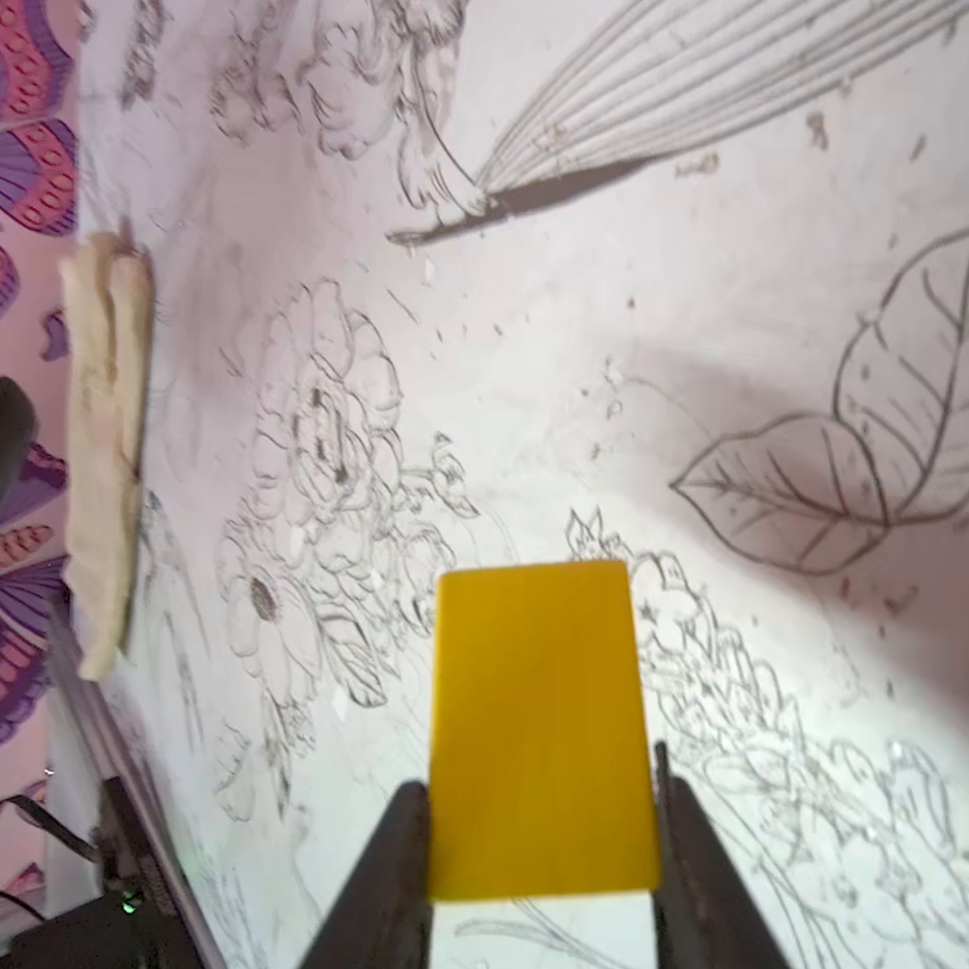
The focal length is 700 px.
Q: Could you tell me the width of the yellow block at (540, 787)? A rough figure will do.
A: I'd put it at 29 millimetres.
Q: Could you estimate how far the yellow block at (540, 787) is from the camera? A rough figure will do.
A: It's 90 millimetres away.
